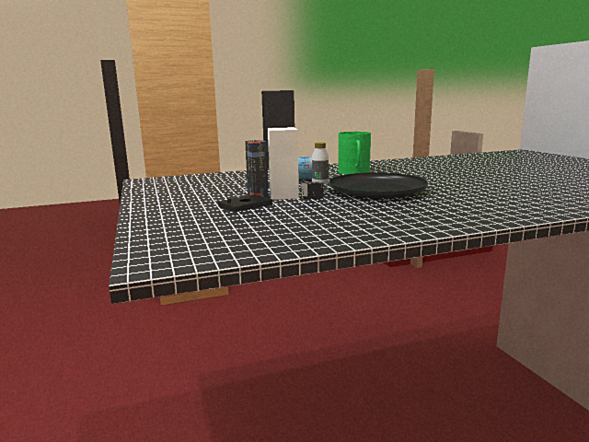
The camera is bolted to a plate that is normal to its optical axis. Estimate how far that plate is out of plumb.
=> 16°
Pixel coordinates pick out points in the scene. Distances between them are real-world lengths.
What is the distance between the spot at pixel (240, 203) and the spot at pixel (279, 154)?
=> 15 cm
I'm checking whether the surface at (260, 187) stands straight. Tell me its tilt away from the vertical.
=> 0°
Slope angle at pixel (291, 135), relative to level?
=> 90°
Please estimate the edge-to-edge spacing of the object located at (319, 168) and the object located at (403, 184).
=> 3 cm
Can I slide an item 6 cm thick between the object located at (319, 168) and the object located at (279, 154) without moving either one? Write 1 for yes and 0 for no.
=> 1
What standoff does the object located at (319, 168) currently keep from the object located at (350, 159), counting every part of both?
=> 12 cm
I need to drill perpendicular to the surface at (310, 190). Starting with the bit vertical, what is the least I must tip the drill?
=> 90°
